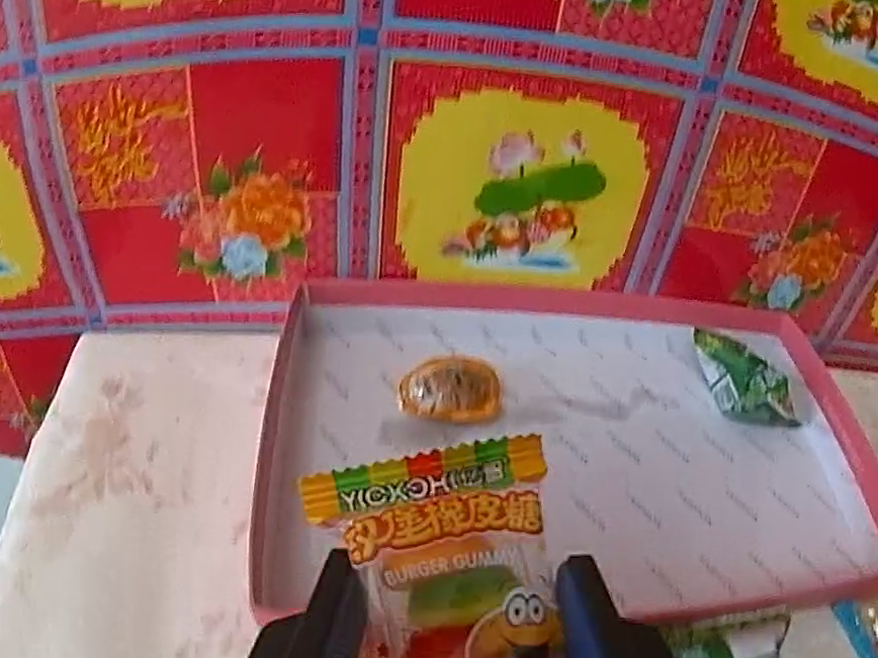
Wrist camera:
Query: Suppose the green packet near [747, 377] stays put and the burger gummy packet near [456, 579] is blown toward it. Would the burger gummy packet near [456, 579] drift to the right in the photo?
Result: yes
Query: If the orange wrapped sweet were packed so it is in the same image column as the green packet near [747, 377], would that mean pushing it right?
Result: yes
